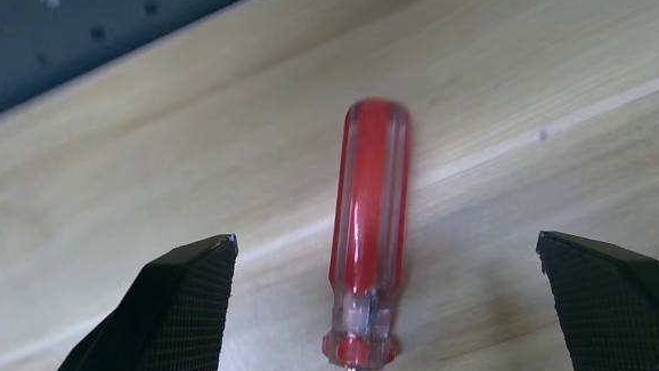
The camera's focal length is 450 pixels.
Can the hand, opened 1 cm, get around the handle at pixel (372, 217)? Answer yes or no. No
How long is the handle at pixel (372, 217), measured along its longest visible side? around 88 mm
